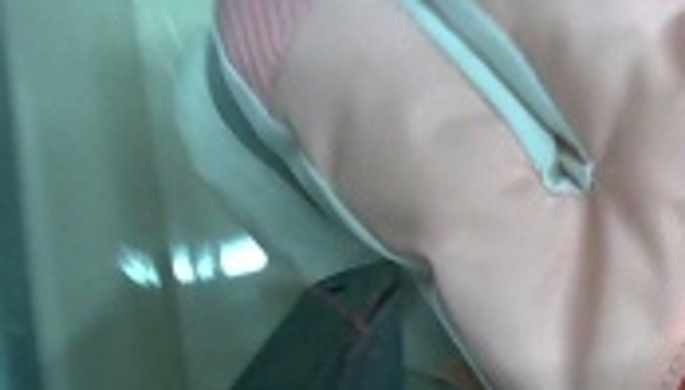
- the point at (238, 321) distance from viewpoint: 175 mm.
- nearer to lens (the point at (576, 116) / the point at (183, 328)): The point at (576, 116).
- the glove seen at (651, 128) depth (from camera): 92 mm.
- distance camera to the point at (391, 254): 98 mm.
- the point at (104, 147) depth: 158 mm.
